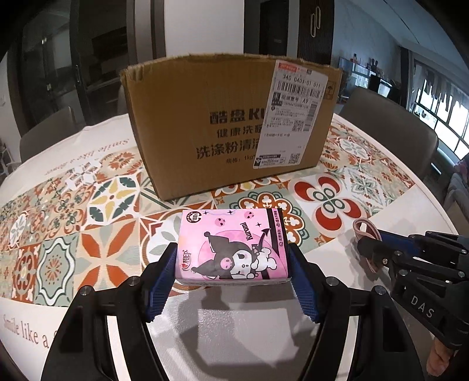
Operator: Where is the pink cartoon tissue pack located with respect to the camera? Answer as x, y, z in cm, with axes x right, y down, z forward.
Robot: (-0.5, 2.9, 10.8)
